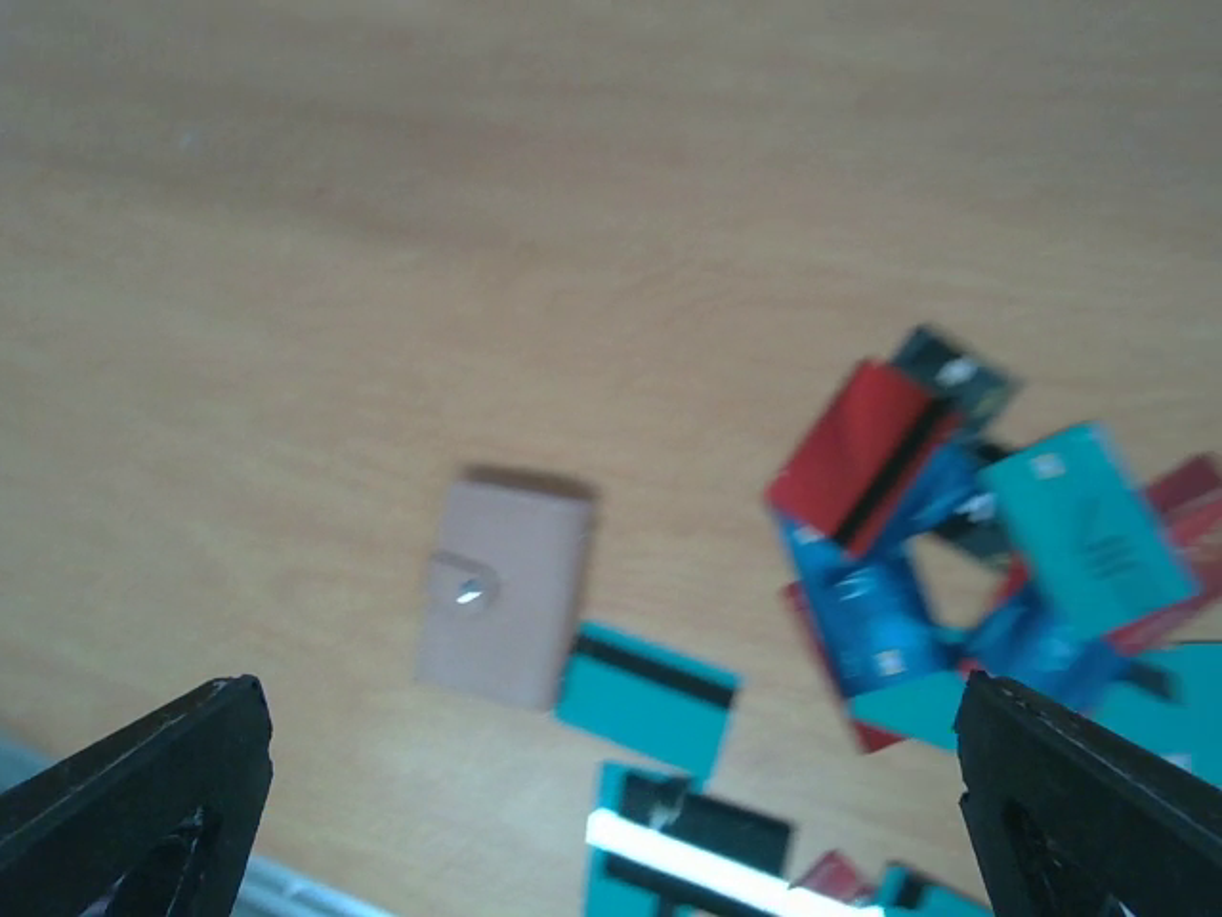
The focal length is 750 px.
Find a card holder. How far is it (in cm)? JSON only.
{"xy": [506, 564], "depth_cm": 38.1}
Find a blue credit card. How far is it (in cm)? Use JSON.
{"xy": [1100, 554], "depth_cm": 33.0}
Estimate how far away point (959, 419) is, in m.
0.351
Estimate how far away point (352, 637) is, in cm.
41.3
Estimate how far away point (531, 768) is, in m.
0.383
